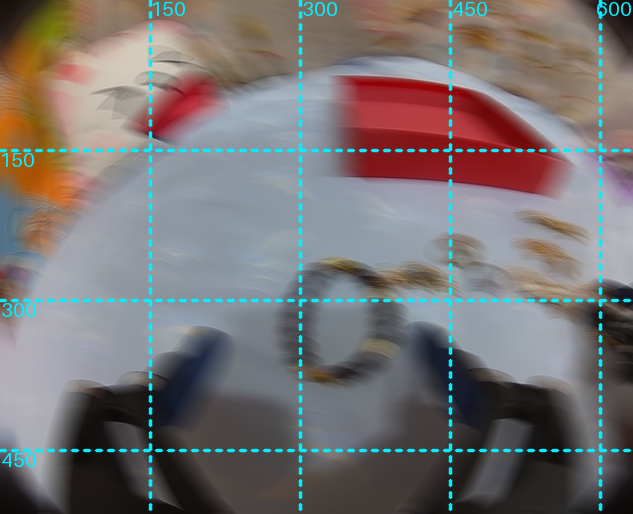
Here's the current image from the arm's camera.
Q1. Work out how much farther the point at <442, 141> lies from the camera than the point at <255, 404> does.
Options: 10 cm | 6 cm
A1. 6 cm

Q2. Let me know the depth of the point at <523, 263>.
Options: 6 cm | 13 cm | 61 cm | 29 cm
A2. 13 cm

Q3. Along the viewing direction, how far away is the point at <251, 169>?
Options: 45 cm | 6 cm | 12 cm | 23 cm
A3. 23 cm

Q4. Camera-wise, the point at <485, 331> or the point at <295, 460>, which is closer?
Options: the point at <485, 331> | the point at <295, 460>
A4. the point at <295, 460>

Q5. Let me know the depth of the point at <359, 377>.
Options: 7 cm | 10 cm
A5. 10 cm

